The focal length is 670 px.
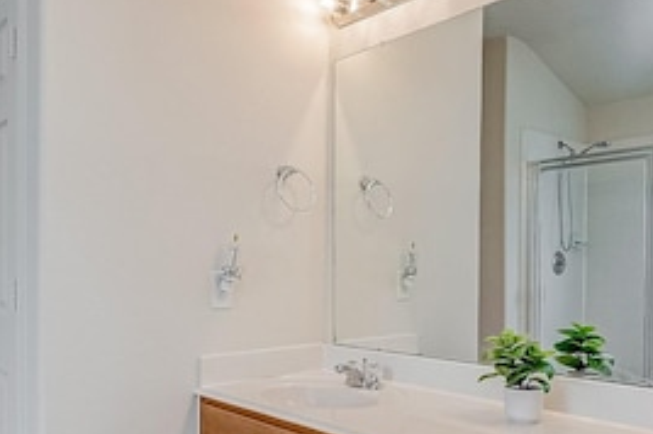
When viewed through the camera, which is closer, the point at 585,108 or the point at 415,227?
the point at 585,108

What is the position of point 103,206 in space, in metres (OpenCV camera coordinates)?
(-0.62, -0.03, 1.87)

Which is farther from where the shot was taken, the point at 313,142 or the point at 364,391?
the point at 313,142

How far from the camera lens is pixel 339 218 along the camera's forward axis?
7.90 ft

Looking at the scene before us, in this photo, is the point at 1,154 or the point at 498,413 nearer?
the point at 498,413

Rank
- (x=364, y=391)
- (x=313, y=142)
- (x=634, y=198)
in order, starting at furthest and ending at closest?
1. (x=313, y=142)
2. (x=364, y=391)
3. (x=634, y=198)

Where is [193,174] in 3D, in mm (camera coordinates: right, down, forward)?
(-409, -125, 2075)

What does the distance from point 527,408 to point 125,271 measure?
1.15m

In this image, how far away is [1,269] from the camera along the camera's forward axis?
2.05m

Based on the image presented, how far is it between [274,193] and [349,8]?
686mm

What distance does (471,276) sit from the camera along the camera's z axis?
1.99 m

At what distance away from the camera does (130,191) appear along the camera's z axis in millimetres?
1933

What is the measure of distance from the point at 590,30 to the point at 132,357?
153 centimetres

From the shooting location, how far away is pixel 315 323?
2380 millimetres

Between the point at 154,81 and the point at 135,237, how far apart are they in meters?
0.46

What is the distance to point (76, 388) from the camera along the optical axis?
5.86 ft

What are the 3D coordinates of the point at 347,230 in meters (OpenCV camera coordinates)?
(0.07, 0.05, 2.38)

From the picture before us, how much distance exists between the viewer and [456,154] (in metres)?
2.08

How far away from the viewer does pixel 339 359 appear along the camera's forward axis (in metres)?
2.31

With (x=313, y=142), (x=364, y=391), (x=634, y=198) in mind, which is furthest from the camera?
(x=313, y=142)

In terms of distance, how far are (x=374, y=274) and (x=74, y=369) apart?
1000mm

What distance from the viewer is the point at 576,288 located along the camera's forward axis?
5.78ft

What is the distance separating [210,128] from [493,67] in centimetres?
87
